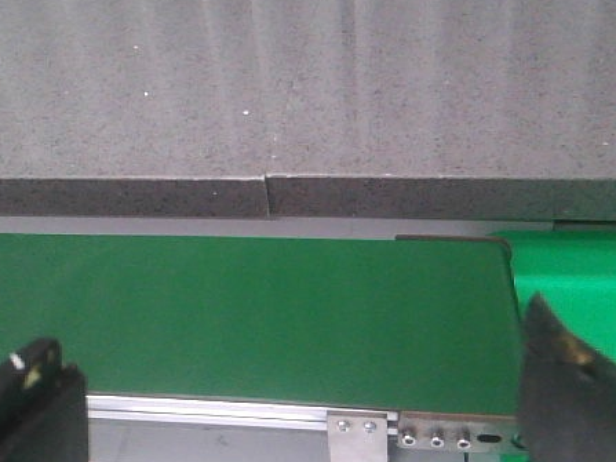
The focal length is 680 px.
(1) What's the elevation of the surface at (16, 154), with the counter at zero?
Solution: 0.0 centimeters
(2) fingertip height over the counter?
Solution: 19.5 centimeters
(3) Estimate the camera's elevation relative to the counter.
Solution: 28.7 centimeters
